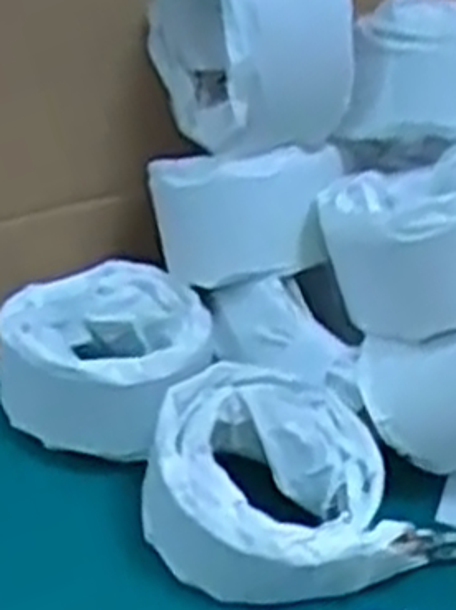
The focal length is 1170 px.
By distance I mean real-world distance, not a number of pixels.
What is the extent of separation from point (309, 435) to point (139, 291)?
116mm

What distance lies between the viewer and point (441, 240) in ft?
1.501

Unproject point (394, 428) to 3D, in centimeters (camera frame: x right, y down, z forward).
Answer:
(7.1, 5.3, 49.5)

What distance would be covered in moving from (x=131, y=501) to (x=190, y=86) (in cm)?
19.0

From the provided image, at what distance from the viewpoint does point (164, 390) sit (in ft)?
1.622

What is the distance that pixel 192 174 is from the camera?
0.516m

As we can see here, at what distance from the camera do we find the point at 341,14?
1.612 ft

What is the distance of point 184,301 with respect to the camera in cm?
53.4

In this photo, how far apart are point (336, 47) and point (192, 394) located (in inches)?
6.06

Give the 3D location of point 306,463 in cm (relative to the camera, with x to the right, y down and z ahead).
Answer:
(3.3, 6.7, 48.9)

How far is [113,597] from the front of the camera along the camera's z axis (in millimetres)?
502

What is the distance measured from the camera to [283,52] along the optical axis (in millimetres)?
489

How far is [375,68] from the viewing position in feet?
1.709

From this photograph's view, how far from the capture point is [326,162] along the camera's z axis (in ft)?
1.745

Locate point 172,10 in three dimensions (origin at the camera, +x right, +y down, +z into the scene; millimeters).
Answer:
(-23, -126, 530)

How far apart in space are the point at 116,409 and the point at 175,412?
0.039m

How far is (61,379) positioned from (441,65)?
21.6cm
